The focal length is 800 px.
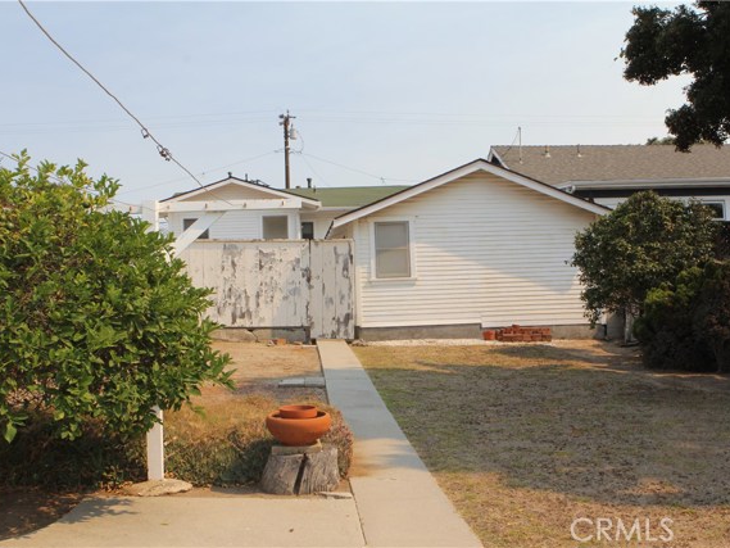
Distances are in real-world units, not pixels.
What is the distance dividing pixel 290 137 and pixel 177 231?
24179mm

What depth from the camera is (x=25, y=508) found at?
5998 millimetres

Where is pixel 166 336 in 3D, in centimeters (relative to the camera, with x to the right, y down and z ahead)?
(-132, 42, 532)

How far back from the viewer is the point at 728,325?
12128 millimetres

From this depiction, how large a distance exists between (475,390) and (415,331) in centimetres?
700

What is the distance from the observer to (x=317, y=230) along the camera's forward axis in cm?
2586

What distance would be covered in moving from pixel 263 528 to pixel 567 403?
5574 millimetres

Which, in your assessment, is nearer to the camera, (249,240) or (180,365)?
(180,365)

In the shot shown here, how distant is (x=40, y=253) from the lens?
5.10 m

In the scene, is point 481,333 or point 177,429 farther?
point 481,333

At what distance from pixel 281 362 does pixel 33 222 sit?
9325 millimetres

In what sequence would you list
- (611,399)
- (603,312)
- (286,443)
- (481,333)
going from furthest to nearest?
(481,333), (603,312), (611,399), (286,443)

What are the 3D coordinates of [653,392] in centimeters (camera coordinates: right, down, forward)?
(390, 160, 1079)

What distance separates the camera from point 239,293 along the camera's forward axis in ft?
57.3

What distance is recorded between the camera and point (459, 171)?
17905 mm

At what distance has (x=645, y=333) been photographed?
13.4 meters

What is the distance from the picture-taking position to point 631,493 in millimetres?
6162

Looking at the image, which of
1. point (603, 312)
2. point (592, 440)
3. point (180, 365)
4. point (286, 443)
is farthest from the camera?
point (603, 312)

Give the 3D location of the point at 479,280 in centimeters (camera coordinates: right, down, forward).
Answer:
(261, 15, 1823)

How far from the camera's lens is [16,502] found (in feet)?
20.2

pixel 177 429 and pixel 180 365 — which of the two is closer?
pixel 180 365

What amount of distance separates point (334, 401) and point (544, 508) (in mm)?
4650

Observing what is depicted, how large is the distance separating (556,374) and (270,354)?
5492mm
